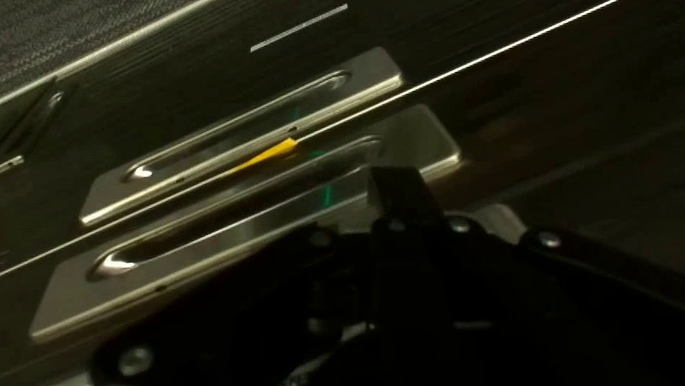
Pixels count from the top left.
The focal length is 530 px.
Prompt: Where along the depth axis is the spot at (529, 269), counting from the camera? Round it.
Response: 11 centimetres from the camera.

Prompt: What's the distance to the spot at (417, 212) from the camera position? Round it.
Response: The camera is 14 centimetres from the spot at (417, 212).

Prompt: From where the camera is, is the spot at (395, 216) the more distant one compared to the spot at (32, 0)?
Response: nope

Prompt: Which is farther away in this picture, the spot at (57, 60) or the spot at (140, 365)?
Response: The spot at (57, 60).

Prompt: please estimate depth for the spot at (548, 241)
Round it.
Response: It's roughly 13 centimetres from the lens.

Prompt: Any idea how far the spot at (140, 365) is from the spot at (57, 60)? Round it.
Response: Roughly 100 centimetres in a straight line.

